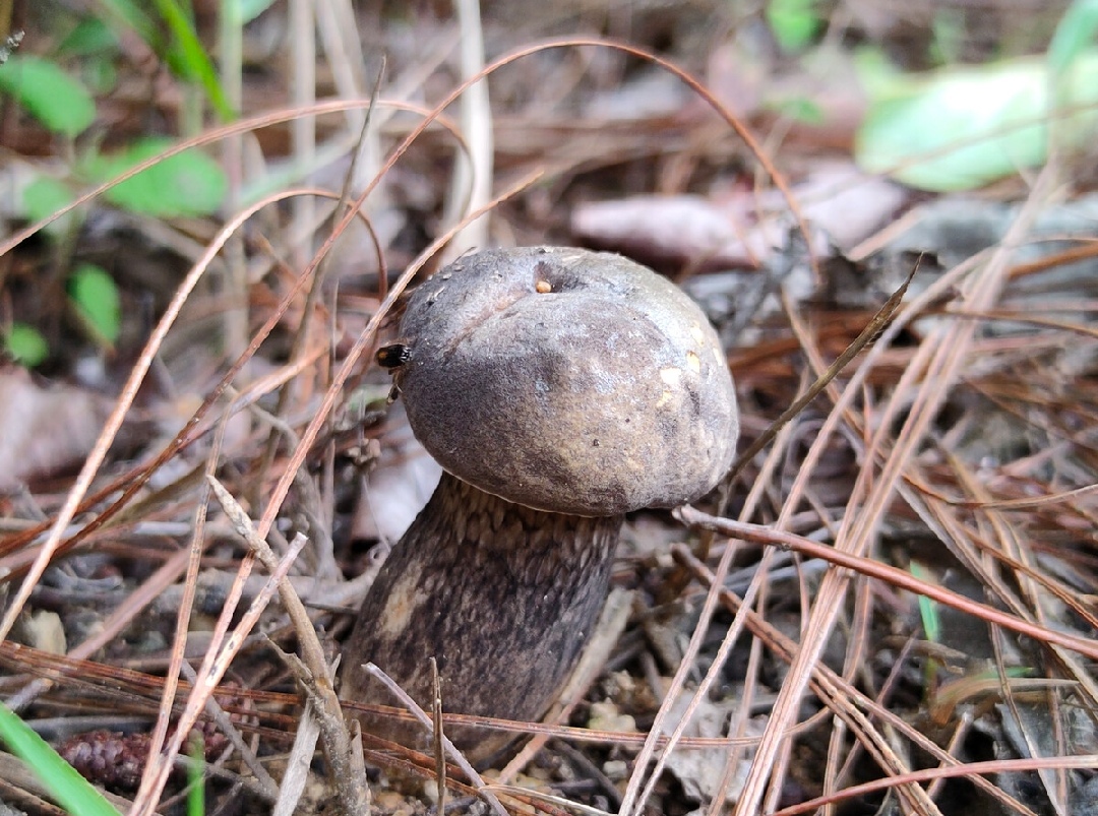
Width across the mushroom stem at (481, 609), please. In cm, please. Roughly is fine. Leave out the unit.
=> 3
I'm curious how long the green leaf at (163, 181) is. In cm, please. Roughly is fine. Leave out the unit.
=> 3
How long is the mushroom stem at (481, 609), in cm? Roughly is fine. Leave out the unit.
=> 5
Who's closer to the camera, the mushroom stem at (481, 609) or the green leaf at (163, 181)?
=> mushroom stem
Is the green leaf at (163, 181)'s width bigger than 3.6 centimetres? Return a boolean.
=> false
